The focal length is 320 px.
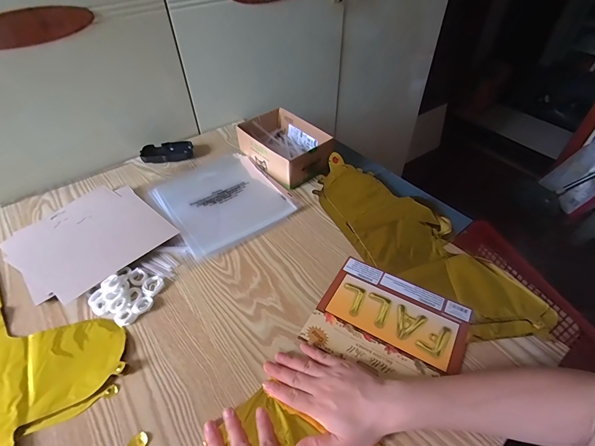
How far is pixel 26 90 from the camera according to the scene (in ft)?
2.003

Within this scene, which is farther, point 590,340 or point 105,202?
point 590,340

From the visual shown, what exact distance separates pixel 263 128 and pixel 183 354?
1.649 feet

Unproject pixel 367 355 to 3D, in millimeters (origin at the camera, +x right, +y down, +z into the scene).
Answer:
(91, 173, 424)

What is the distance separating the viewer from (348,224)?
589mm

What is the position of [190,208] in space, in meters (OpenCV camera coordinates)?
(-0.203, -0.028, 0.617)

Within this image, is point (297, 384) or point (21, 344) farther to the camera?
point (21, 344)

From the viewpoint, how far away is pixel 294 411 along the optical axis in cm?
37.8

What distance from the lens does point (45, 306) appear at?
18.76 inches

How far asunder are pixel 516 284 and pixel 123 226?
2.166ft

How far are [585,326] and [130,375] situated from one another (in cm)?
96.9

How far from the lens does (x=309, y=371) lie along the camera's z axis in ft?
1.293

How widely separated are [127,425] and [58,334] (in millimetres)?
170

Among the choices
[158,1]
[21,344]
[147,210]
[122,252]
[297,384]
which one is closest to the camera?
[297,384]

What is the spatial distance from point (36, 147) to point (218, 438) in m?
0.666

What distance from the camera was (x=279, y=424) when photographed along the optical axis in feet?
1.217

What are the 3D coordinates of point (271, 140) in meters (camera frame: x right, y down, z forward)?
(-0.061, -0.191, 0.751)

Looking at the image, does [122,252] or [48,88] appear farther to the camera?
[48,88]

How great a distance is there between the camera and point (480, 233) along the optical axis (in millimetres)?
1025

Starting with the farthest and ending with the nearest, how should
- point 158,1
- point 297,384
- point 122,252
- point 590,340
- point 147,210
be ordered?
point 590,340
point 158,1
point 147,210
point 122,252
point 297,384

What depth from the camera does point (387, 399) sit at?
1.133 ft

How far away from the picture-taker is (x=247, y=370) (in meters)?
0.413

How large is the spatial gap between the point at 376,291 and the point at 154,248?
0.371 metres
